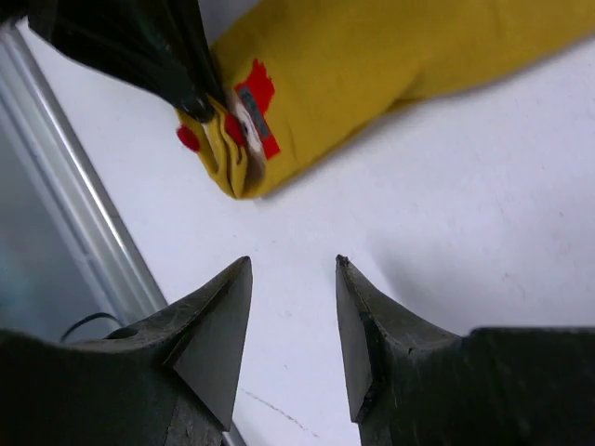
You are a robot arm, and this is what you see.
Question: What is the depth value of the sock near [371, 74]?
Answer: about 15.8 centimeters

Question: Let me know the depth of the point at [144, 261].
Answer: about 31.0 centimeters

Question: how far away is the point at [463, 182] from the camera in this shot
Answer: about 15.9 centimeters

Question: What is the depth value of the point at [166, 107]?
Answer: about 24.4 centimeters

Question: Distance, the sock near [371, 74] to the point at [178, 403]?
Answer: about 14.3 centimeters

